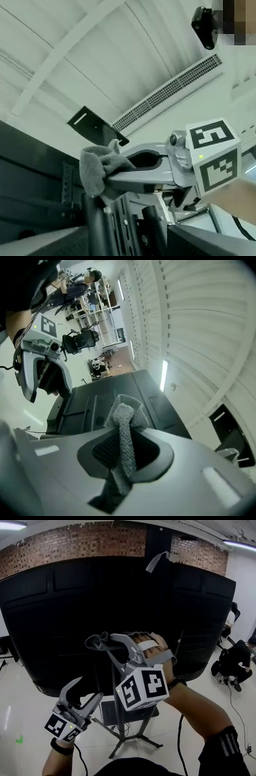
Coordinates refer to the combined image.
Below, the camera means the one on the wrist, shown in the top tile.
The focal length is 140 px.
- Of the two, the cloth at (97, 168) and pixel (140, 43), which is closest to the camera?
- the cloth at (97, 168)
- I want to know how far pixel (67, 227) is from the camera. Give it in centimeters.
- 18.0 centimeters
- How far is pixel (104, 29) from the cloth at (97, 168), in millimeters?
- 1427 millimeters
